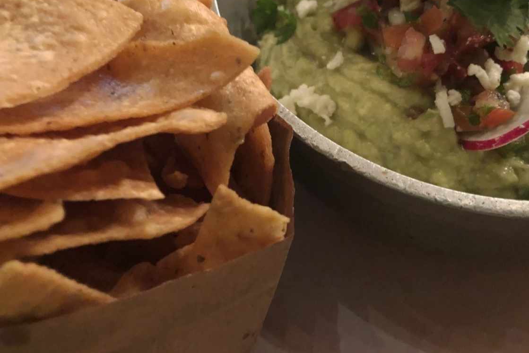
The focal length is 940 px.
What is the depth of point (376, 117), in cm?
24.8
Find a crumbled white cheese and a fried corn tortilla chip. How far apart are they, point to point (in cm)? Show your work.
Crumbled white cheese: pixel (310, 102), depth ~ 25.5 cm
Fried corn tortilla chip: pixel (212, 242), depth ~ 20.1 cm
Offset in the image plane ~ 3.5 cm
Depth offset = 25.5 - 20.1 = 5.4 cm
Total distance = sqrt(offset in the image plane**2 + depth offset**2) = sqrt(3.5**2 + 5.4**2) = 6.4 cm
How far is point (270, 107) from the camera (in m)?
0.218
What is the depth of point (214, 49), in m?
0.215
